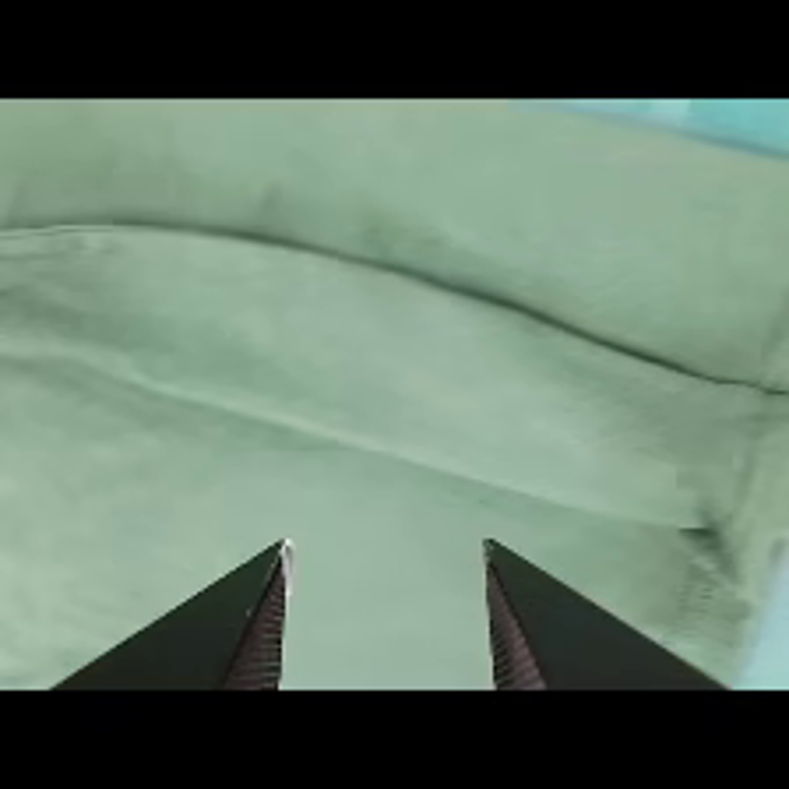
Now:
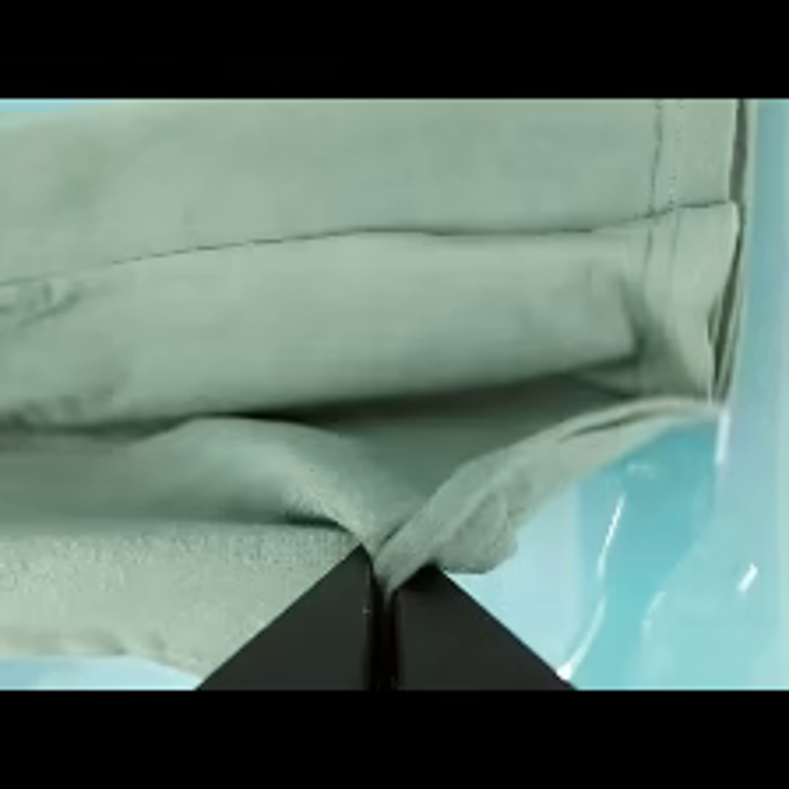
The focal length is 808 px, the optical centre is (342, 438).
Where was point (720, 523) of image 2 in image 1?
out of view
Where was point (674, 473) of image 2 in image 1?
out of view
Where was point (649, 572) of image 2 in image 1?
out of view
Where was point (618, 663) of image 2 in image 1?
out of view
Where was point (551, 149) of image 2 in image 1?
out of view
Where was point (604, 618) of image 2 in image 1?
out of view
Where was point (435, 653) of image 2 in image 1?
on the gripper
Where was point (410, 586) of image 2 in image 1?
on the gripper
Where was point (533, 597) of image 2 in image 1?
out of view
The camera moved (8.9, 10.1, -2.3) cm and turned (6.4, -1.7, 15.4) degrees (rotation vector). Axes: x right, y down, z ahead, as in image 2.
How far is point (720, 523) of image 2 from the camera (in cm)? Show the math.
Same point in image 1: out of view, so can't triangulate
Estimated depth ≈ 27.3 cm
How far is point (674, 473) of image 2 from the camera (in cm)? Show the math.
Same point in image 1: out of view, so can't triangulate
Estimated depth ≈ 27.4 cm
